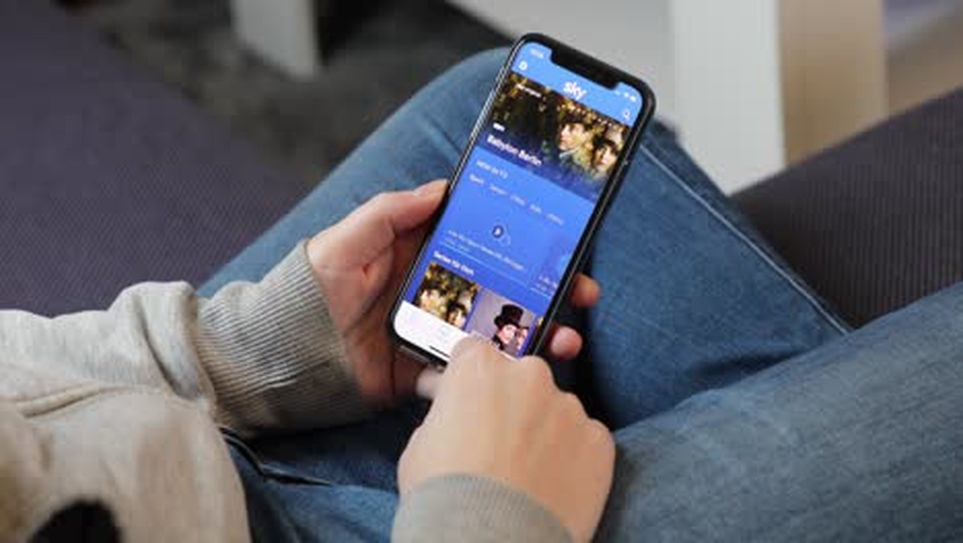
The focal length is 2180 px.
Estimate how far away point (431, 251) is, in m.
0.932
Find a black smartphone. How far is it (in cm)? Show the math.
Position in the image: (521, 204)
Endpoints: (435, 365), (595, 60)
Apparent size = sqrt((595 - 435)^2 + (365 - 60)^2) = 344 px
True size ≈ 14.6 cm
Distance = focal length * true size / apparent size = 2180 * 14.6 / 344 = 92.5 cm
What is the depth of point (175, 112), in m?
1.244
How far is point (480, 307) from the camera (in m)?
0.927
